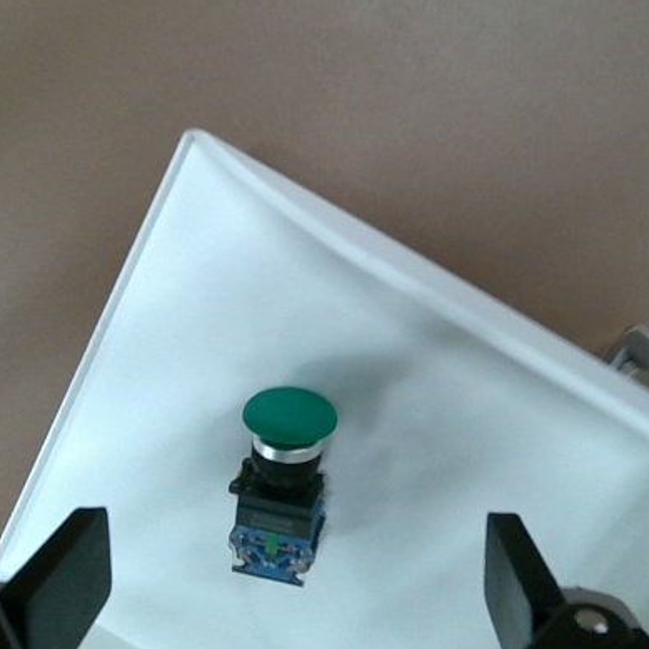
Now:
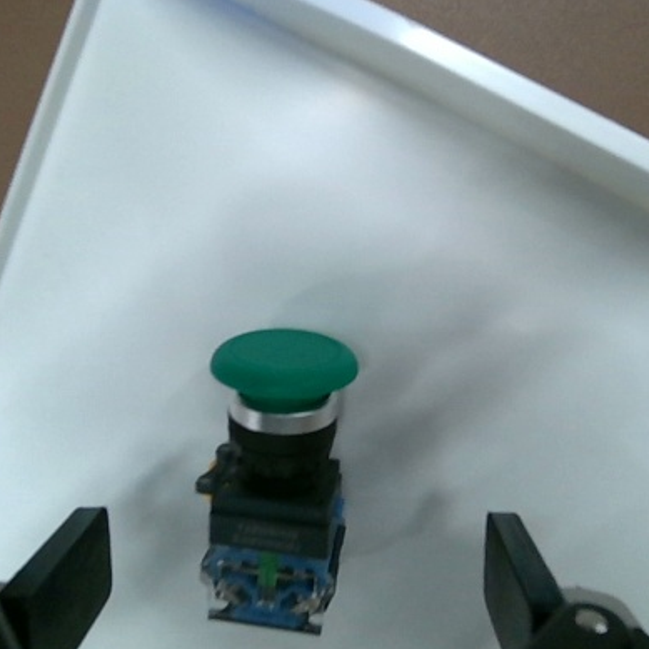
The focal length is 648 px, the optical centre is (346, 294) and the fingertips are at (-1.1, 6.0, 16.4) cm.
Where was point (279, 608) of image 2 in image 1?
[277, 567]
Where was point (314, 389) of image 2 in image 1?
[308, 437]
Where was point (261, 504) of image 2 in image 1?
[269, 503]
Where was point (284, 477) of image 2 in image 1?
[285, 488]
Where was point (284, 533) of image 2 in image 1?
[283, 522]
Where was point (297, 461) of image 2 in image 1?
[294, 479]
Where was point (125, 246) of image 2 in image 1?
[188, 324]
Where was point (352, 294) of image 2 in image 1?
[338, 368]
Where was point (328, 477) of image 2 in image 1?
[314, 487]
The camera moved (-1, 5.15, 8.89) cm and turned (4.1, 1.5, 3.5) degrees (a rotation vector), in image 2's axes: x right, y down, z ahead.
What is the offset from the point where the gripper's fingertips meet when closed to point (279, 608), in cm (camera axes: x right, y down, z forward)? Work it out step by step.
Match in image 1: (277, 567)
Lens distortion: small
Without the rotation = (277, 567) rotated by (-4.1, -1.5, -3.5) degrees = (276, 629)
Parallax in y = 629 - 608 = 21 px
Pixels from centre = 629 - 294 = 335 px
Depth = (focal length * move down - pixels from centre * move ahead) / parallax = (648 * 5.15 - 335 * 8.89) / 21 = (3337.2 - 2978.15) / 21 = 359.05 / 21 = 17.1 cm
Right of the camera = (x - centre x) * depth / focal length = (279 - 346) * 17.1 / 648 = -1.8 cm
Down from the camera = (y - centre y) * depth / focal length = (608 - 294) * 17.1 / 648 = 8.3 cm
Offset = (right, down, depth) - fingertips = (-1.8, 8.3, 17.1) - (-1.1, 6.0, 16.4) = (-0.7, 2.3, 0.7) cm
Between the fingers? no
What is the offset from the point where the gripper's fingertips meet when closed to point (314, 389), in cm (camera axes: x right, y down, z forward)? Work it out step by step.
Match in image 1: (308, 437)
Lens distortion: small
Without the rotation = (308, 437) rotated by (-4.1, -1.5, -3.5) degrees = (300, 489)
Parallax in y = 489 - 389 = 100 px
Pixels from centre = 489 - 294 = 195 px
Depth = (focal length * move down - pixels from centre * move ahead) / parallax = (648 * 5.15 - 195 * 8.89) / 100 = (3337.2 - 1733.55) / 100 = 1603.65 / 100 = 16.0 cm
Right of the camera = (x - centre x) * depth / focal length = (314 - 346) * 16.0 / 648 = -0.8 cm
Down from the camera = (y - centre y) * depth / focal length = (389 - 294) * 16.0 / 648 = 2.3 cm
Offset = (right, down, depth) - fingertips = (-0.8, 2.3, 16.0) - (-1.1, 6.0, 16.4) = (0.3, -3.7, -0.4) cm
Between the fingers? no
